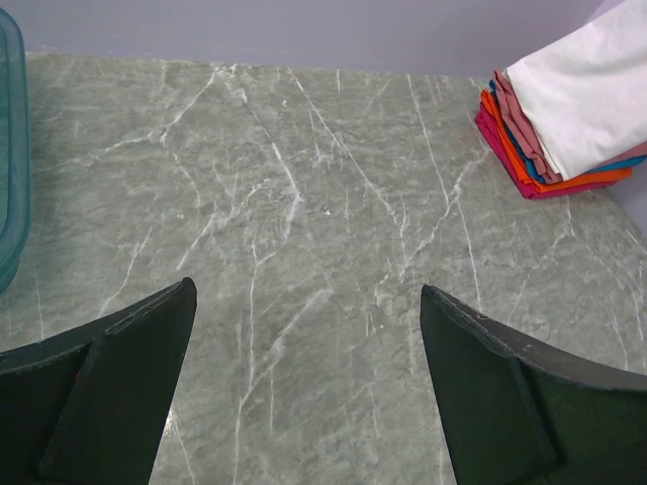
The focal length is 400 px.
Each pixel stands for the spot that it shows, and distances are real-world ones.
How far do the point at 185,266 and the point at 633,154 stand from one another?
27.81 inches

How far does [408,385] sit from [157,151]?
0.397 meters

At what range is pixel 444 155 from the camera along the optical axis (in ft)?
2.121

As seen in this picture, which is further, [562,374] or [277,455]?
[277,455]

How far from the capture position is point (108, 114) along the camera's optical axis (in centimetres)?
48.3

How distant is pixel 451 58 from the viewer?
754mm

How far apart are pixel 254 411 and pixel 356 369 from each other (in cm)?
11.3

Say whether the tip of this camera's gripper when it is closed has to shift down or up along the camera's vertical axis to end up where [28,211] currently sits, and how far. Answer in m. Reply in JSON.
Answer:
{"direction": "up", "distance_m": 0.045}

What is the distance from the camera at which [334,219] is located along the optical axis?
505mm

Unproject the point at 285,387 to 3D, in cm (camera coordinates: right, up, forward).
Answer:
(-3.5, -13.7, 38.0)

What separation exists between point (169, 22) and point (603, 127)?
0.644 meters

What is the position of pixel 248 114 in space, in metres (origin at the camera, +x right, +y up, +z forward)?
(-0.104, 0.184, 0.555)

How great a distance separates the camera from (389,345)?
0.437 metres

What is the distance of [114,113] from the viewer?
487 mm

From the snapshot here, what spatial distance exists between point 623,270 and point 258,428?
628mm

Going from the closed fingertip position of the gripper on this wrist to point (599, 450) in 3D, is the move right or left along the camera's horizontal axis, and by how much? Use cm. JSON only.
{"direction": "right", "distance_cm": 4.6}

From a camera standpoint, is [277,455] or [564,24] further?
[564,24]

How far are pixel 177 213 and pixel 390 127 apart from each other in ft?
1.218

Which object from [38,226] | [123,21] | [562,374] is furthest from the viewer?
[123,21]

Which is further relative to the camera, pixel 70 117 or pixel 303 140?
pixel 303 140

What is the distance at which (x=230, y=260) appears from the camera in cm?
43.2

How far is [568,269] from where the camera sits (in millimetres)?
596

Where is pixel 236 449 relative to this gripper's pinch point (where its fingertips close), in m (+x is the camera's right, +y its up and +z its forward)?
(-0.069, -0.159, 0.191)

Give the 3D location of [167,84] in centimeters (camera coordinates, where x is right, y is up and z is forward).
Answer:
(-21.2, 22.1, 53.9)

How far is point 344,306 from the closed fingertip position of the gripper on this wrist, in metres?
0.301

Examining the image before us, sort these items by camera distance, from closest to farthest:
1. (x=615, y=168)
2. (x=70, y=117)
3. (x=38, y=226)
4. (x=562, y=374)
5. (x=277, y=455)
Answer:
(x=562, y=374) < (x=277, y=455) < (x=38, y=226) < (x=70, y=117) < (x=615, y=168)

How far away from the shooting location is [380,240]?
510 mm
